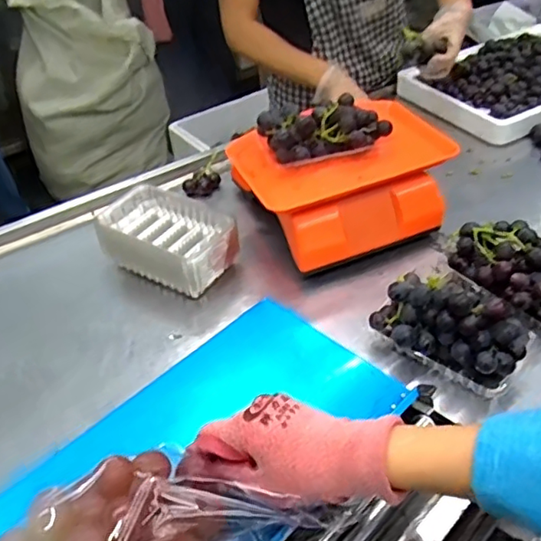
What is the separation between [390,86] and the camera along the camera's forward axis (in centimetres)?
132.7

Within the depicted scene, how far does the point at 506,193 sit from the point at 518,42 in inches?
20.57

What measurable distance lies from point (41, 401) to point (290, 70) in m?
0.813

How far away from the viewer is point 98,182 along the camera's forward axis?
97.17 inches

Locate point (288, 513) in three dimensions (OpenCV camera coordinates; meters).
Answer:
(0.011, 0.150, 0.358)

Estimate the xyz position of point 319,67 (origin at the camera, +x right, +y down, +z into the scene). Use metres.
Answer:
(0.098, -0.407, 1.162)

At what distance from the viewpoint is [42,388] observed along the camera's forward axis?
2.365 feet

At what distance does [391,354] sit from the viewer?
722mm

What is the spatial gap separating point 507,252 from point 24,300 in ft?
2.206

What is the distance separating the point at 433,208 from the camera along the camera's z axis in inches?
34.24

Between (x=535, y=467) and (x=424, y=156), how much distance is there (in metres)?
0.643

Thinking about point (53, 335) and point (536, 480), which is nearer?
point (536, 480)

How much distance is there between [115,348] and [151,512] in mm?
463

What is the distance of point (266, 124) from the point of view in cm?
82.7

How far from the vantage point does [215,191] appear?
3.451ft

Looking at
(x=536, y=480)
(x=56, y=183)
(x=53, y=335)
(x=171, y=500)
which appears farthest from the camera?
(x=56, y=183)

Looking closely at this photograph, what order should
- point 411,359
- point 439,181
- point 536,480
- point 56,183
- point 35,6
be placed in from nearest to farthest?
point 536,480
point 411,359
point 439,181
point 35,6
point 56,183

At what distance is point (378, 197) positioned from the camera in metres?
0.844

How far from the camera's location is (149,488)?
13.10 inches

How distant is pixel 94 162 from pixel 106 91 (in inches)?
12.37

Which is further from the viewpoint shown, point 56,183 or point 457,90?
point 56,183

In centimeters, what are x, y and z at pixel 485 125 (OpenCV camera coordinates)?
(41.9, -28.3, 112.9)

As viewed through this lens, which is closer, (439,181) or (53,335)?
(53,335)
